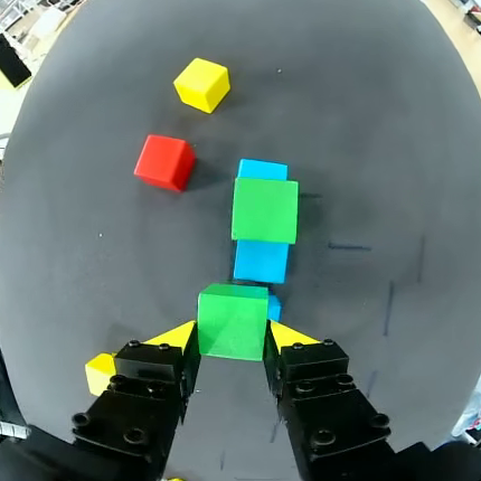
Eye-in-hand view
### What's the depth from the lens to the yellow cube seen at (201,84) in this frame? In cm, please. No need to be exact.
14

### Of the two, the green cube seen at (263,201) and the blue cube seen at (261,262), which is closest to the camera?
green cube

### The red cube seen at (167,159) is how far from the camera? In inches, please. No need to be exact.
6

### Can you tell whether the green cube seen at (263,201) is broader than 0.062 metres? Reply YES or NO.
NO.

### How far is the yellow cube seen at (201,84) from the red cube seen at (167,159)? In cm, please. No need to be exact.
6

